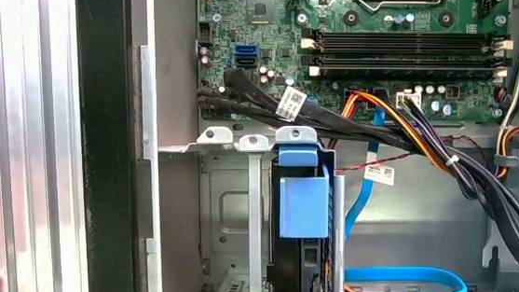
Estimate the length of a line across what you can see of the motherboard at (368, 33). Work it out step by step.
True span ≈ 23.9 cm
Edges: (198, 33), (506, 33)
Apparent span = 506 - 198 = 308 px
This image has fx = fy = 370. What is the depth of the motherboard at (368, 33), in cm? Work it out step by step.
Distance = focal length · true span / apparent span = 370 · 23.9 / 308 = 28.7 cm
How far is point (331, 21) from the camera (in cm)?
28.7
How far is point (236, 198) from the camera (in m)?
0.31
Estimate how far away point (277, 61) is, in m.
0.29
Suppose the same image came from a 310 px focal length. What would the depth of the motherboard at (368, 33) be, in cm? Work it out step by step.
Distance = focal length · true span / apparent span = 310 · 23.9 / 308 = 24.1 cm
